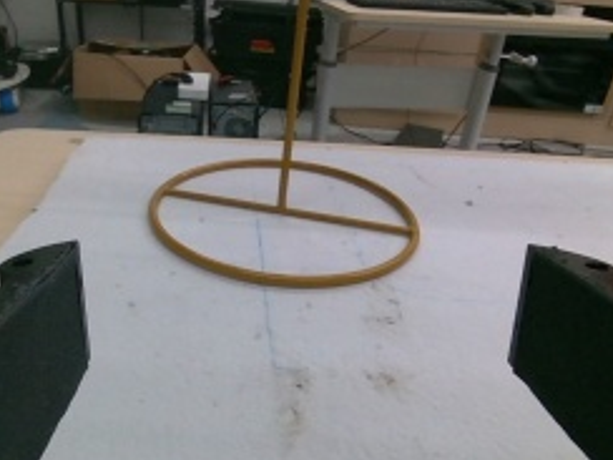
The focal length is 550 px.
camera-nearest of the pale wooden desk located at x=468, y=23 and the point at x=302, y=157: the point at x=302, y=157
depth reading for the point at x=553, y=395: 9.9 cm
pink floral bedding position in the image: no pink floral bedding in this image
measured distance the point at x=51, y=456 to the point at x=252, y=338: 9.2 cm
